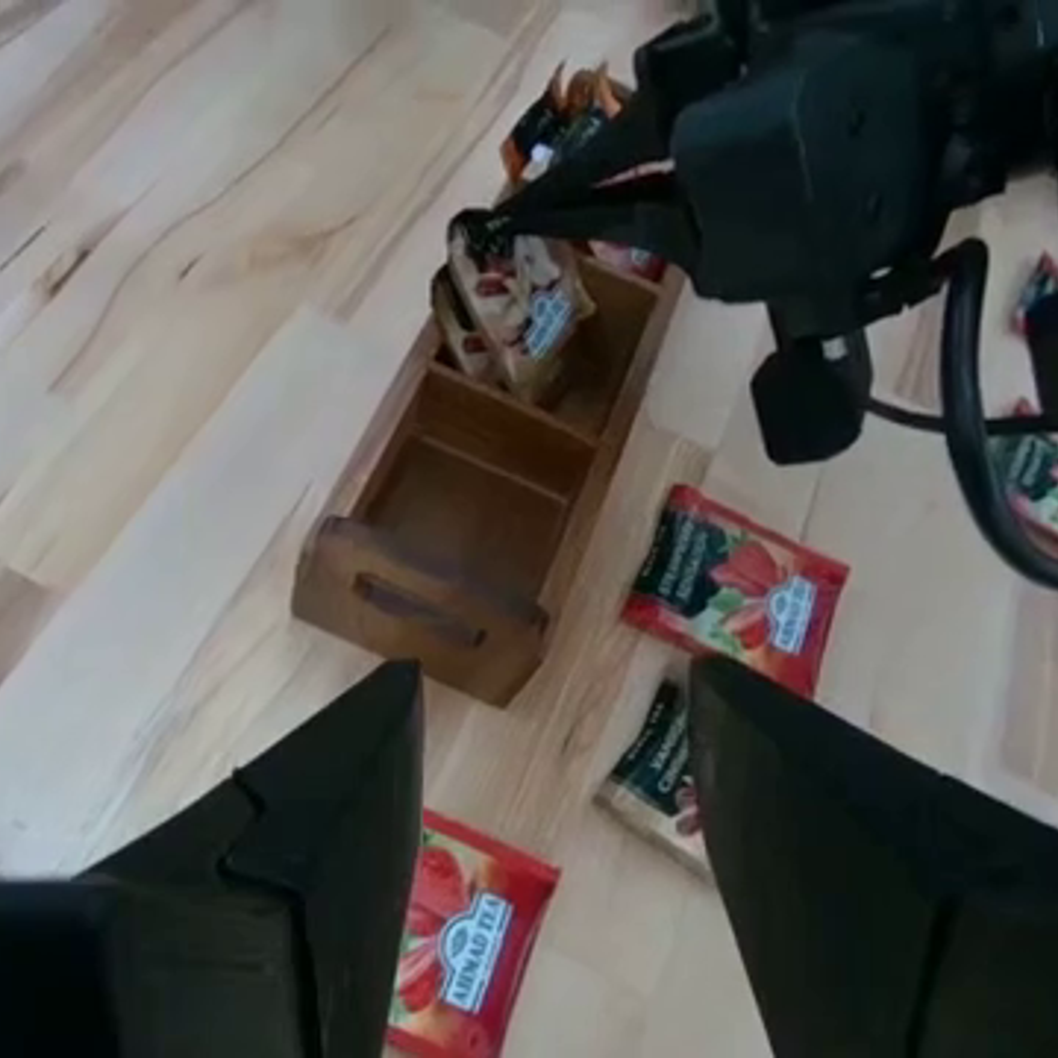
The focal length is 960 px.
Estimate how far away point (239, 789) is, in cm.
7.4
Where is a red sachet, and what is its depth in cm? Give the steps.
Location: (736, 598)
Edges: (649, 552), (829, 624)
Apparent size = sqrt((829 - 649)**2 + (624 - 552)**2) = 194 px
True size ~ 7.2 cm
Distance from the camera = focal length * true size / apparent size = 960 * 7.2 / 194 = 35.6 cm
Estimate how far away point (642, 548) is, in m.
0.36
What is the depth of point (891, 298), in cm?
22.0
